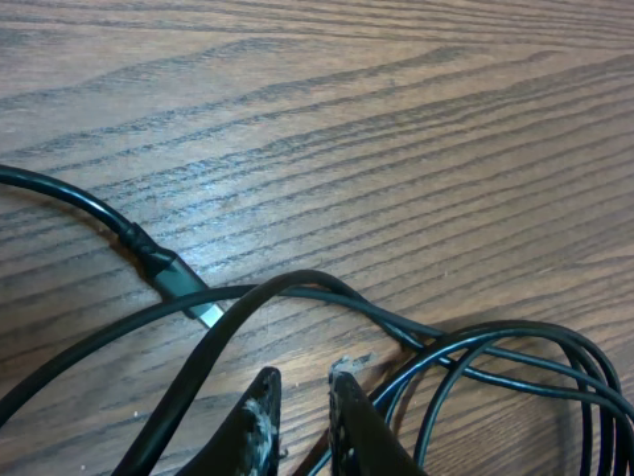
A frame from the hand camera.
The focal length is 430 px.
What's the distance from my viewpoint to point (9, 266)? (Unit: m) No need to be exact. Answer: roughly 0.12 metres
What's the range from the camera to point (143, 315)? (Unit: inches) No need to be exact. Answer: roughly 5 inches
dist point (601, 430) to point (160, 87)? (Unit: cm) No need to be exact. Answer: roughly 25 centimetres
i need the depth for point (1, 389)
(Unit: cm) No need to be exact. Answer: roughly 12 centimetres
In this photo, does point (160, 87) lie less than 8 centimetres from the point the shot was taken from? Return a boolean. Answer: false
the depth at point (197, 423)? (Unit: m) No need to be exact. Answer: roughly 0.14 metres
